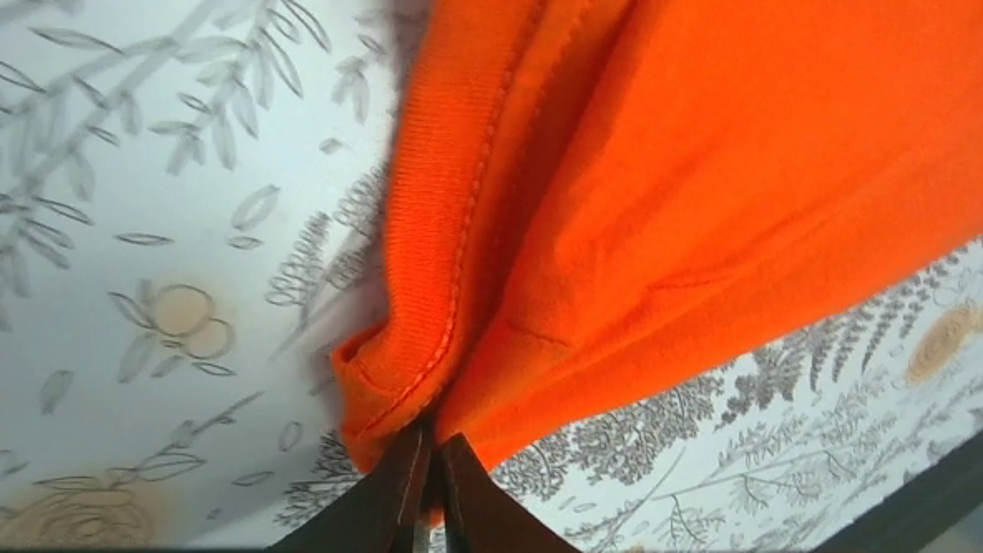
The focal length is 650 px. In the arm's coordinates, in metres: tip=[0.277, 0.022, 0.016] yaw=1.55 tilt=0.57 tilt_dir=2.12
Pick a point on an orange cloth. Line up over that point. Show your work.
Orange cloth: pixel (663, 161)
Going straight down, the gripper lands at: (421, 424)
Offset right in the image ≈ 0.047 m
Offset up in the image ≈ 0.059 m
Image right, in the arm's axes = (cos(yaw), sin(yaw)) = (cos(1.55), sin(1.55)) = (0.021, 1.000)
Image up, in the arm's axes = (-sin(yaw), cos(yaw)) = (-1.000, 0.021)
Move = offset right × image right + offset up × image up = 0.047 × (0.021, 1.000) + 0.059 × (-1.000, 0.021) = (-0.058, 0.048) m
New position = tip + move = (0.277, 0.022) + (-0.058, 0.048) = (0.219, 0.070) m
Distance to move = √((-0.058)² + 0.048²) = 0.075 m
Lined up before moving (within 0.02 m)? 0.075 ≥ 0.02, so no
